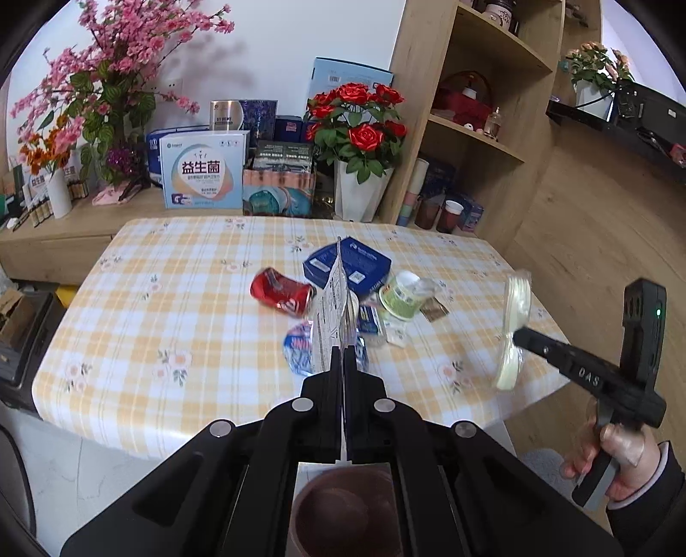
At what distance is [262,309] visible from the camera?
1.434 feet

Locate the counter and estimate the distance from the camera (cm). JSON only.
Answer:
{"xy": [128, 300], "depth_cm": 37.4}

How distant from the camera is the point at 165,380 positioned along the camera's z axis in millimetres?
294

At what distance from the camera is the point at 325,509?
1.699 feet

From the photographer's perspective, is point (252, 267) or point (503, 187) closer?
point (252, 267)

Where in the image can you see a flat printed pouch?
(334, 317)

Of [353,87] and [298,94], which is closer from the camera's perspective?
[353,87]

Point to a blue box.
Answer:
(351, 265)

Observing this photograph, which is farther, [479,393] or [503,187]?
[503,187]

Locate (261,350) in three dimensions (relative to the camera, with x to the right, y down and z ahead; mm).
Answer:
(-119, 98, 376)

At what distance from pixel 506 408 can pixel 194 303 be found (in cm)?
58.6

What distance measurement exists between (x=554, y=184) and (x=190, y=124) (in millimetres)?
1359

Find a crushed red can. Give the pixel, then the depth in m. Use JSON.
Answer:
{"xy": [281, 291], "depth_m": 0.429}

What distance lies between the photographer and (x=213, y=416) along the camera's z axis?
0.281m

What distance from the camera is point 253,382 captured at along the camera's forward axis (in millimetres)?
333

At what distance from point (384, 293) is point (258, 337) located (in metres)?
0.235

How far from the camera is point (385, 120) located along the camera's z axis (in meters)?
0.640

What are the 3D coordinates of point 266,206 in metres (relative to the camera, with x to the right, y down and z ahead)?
(-0.206, -0.215, 0.686)

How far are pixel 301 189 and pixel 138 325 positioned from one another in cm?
51.4

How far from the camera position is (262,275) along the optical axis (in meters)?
0.414

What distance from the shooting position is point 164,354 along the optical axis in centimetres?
32.5
